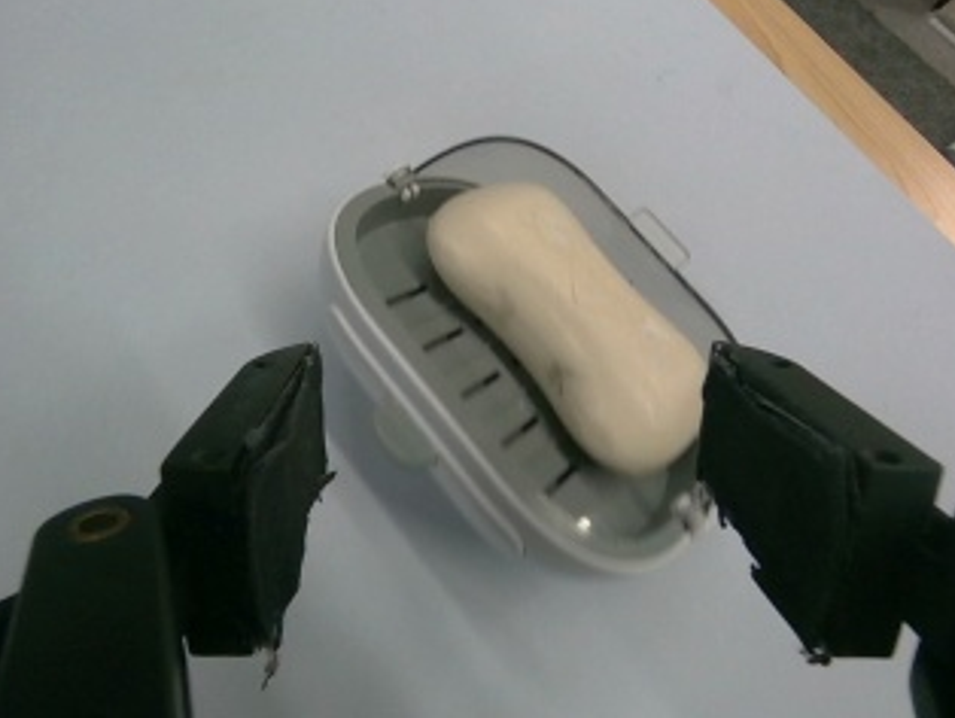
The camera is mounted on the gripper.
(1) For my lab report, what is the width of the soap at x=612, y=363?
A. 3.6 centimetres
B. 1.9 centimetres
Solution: A
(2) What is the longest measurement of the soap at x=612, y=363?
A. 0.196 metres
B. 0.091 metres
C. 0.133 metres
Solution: B
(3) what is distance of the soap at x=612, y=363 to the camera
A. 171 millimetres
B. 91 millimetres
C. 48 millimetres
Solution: A
